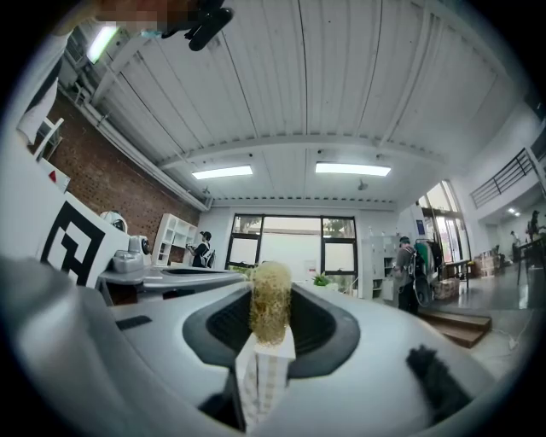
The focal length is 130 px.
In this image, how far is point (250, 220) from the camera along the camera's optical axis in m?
4.05

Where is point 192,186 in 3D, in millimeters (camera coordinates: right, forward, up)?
(-2437, 3316, 979)

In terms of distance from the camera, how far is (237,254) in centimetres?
373.4

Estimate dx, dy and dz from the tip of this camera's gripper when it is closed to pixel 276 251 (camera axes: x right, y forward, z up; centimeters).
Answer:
(4.2, 349.8, -84.8)

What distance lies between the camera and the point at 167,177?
244.0 centimetres

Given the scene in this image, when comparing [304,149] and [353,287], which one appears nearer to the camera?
[304,149]

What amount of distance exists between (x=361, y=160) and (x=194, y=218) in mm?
4726

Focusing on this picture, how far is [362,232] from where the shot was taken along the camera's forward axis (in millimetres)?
3165

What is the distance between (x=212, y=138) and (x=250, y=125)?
747mm

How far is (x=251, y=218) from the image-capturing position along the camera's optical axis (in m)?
4.08

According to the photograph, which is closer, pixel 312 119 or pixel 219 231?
pixel 312 119

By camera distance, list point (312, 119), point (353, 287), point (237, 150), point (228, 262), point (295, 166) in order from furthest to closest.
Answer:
point (228, 262) → point (353, 287) → point (295, 166) → point (237, 150) → point (312, 119)

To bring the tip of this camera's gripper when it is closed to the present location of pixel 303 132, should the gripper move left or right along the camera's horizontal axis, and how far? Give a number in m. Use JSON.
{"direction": "right", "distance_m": 0.429}

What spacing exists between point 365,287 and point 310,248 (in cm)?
172.2

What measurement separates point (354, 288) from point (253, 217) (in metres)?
3.59

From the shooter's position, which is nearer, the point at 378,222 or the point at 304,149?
the point at 304,149

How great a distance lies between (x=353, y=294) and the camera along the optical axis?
265.7 cm

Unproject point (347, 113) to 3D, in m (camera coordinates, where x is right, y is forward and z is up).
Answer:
(0.970, 1.299, 1.441)

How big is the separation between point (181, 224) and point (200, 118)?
264.2 centimetres

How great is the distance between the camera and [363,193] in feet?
9.76

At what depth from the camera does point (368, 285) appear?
2.36m

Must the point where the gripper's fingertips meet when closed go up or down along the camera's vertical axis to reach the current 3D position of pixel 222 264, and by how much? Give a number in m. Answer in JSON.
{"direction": "down", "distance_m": 1.227}

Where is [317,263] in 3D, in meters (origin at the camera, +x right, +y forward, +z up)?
(1.152, 3.320, -1.188)

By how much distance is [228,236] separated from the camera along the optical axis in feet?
12.38

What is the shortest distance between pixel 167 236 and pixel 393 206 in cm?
627.9

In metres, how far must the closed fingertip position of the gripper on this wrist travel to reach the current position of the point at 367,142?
2.33

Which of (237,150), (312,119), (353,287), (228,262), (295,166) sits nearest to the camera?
(312,119)
